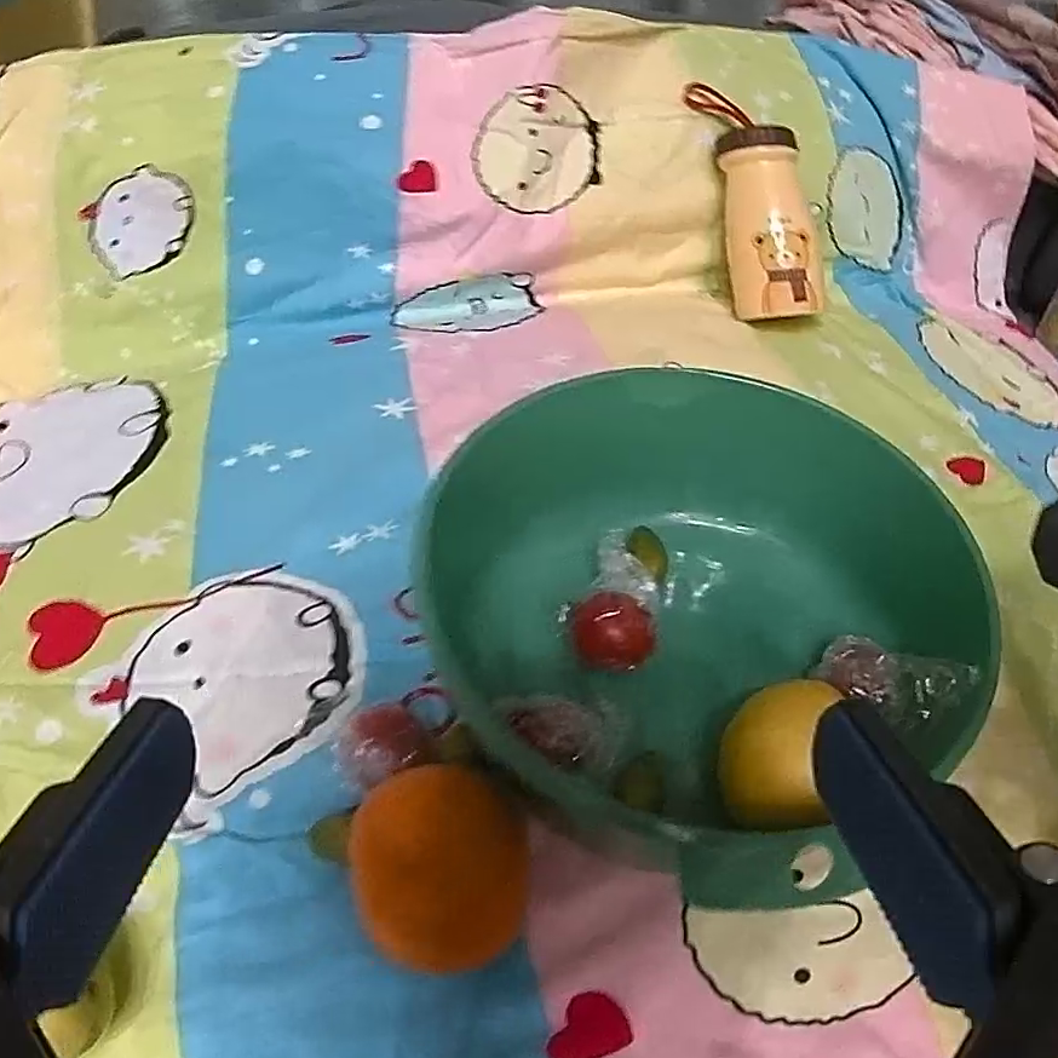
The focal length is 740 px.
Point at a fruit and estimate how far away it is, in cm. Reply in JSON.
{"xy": [614, 633], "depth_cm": 27.6}
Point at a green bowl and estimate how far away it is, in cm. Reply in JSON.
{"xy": [795, 524], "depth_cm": 32.0}
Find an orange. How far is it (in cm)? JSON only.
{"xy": [438, 852], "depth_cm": 18.2}
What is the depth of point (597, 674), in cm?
28.5
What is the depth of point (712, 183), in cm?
50.7
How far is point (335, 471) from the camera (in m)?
0.376
